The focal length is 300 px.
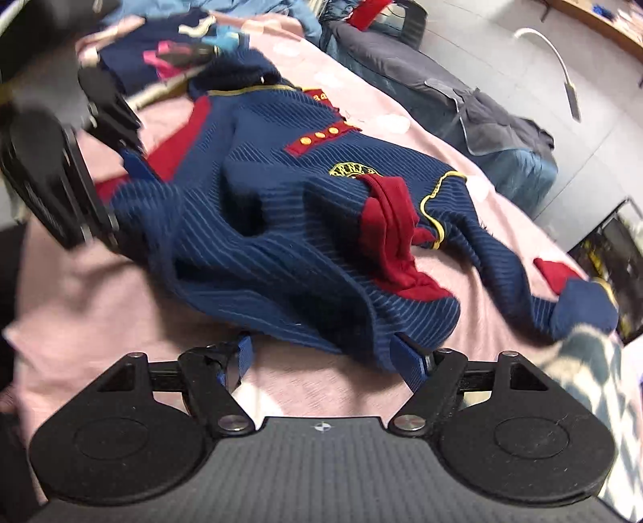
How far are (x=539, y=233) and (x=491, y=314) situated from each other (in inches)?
10.84

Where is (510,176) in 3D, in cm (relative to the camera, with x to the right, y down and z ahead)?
(60.9, -27.0, 81.9)

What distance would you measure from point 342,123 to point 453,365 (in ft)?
1.222

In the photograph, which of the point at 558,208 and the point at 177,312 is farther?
the point at 558,208

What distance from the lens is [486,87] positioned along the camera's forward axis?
131.0cm

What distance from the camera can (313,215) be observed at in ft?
0.603

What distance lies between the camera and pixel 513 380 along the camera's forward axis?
0.236ft

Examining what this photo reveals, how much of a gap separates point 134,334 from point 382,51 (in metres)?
1.489

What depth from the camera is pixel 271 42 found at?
653 millimetres

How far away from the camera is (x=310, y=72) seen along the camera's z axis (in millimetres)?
579

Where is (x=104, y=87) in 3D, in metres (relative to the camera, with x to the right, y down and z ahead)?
(-0.180, -0.140, 0.164)

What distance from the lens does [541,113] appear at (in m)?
1.040

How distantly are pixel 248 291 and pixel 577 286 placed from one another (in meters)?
0.328

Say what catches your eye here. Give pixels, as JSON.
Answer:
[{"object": "sweater", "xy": [281, 225]}]

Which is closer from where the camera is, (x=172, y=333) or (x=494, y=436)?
(x=494, y=436)

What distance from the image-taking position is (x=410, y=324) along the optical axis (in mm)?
168

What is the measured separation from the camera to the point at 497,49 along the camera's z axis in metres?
1.168

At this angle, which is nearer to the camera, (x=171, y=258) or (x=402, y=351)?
(x=402, y=351)
